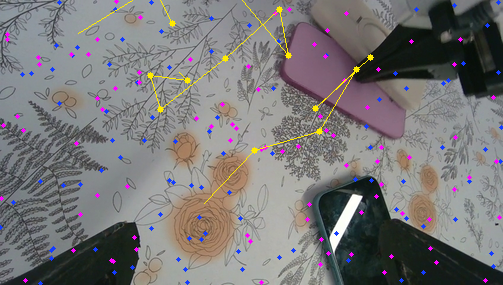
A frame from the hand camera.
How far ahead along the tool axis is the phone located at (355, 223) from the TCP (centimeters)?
9.4 cm

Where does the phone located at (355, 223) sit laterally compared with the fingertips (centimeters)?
Right 8.3 cm

